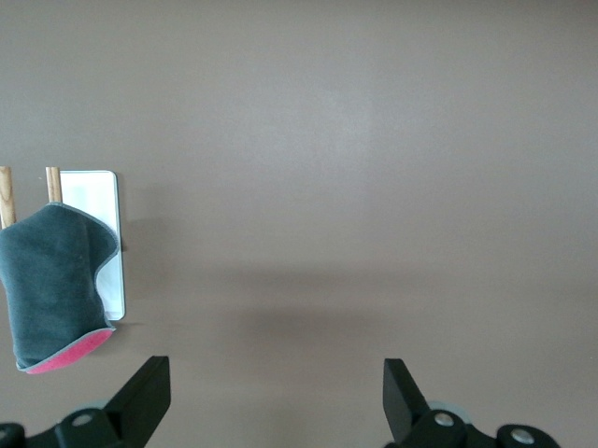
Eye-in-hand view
From the viewpoint of this shot, is the spot at pixel (415, 192) under 100 centimetres away?
yes
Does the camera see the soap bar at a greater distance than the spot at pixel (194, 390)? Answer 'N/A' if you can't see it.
N/A
How far is the towel from where the picture was taken in centimetres? Answer 'N/A' if you can't see it.
It's roughly 47.2 centimetres from the lens.
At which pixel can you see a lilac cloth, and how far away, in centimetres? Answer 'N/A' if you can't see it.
N/A
please estimate depth for the rods at (53, 183)
(Unit: centimetres)
Answer 'N/A' if you can't see it.
Roughly 46.9 centimetres.
